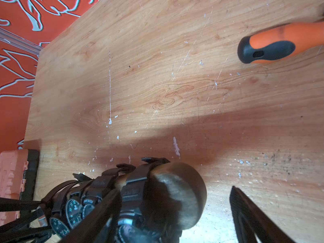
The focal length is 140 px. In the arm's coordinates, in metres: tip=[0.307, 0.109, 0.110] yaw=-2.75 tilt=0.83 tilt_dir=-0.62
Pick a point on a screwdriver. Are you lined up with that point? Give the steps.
Screwdriver: at (280, 46)
Spot straight below the gripper: (186, 190)
Offset right in the picture: about 0.082 m
Offset up in the picture: about 0.128 m
Picture right, in the arm's axes = (cos(yaw), sin(yaw)) = (cos(-2.75), sin(-2.75)) = (-0.924, -0.382)
Picture up, in the arm's axes = (-sin(yaw), cos(yaw)) = (0.382, -0.924)
Move = offset right * picture right + offset up * picture up = 0.082 * (-0.924, -0.382) + 0.128 * (0.382, -0.924) = (-0.027, -0.150) m
Target = tip + move = (0.307, 0.109) + (-0.027, -0.150) = (0.280, -0.041) m
Distance to move = sqrt((-0.027)^2 + (-0.150)^2) = 0.152 m
Lined up (within 0.02 m)? 0.152 >= 0.02, so no
